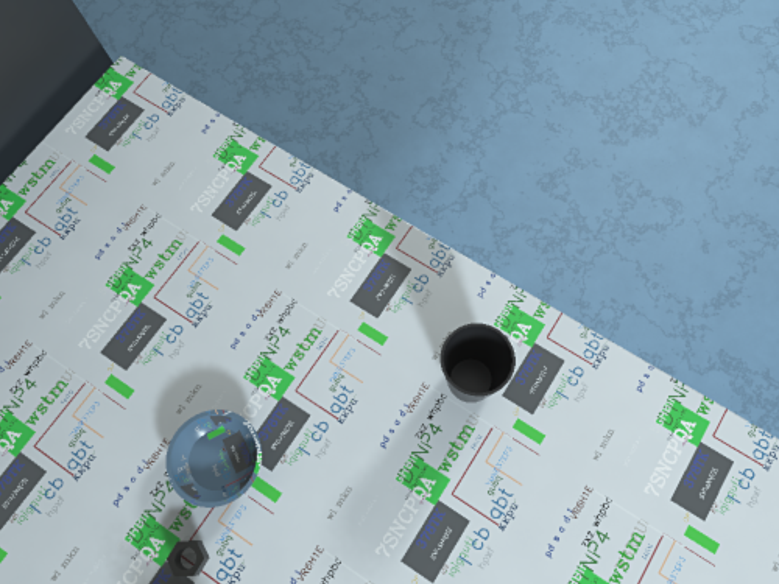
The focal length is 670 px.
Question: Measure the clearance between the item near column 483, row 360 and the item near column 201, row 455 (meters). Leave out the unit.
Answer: 0.20

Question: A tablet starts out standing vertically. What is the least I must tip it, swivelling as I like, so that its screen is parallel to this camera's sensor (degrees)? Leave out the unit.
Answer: 70

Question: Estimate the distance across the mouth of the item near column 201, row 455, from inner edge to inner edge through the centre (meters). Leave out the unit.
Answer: 0.09

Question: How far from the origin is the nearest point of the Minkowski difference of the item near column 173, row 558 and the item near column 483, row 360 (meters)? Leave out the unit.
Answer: 0.29

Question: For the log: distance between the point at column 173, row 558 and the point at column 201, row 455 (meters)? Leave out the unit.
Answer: 0.10

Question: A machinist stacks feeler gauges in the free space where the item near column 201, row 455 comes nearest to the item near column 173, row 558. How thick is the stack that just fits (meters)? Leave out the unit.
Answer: 0.03

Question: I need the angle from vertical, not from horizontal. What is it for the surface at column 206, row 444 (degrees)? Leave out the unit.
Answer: 89

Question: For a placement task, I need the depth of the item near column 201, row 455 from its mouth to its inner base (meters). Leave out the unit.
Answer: 0.02

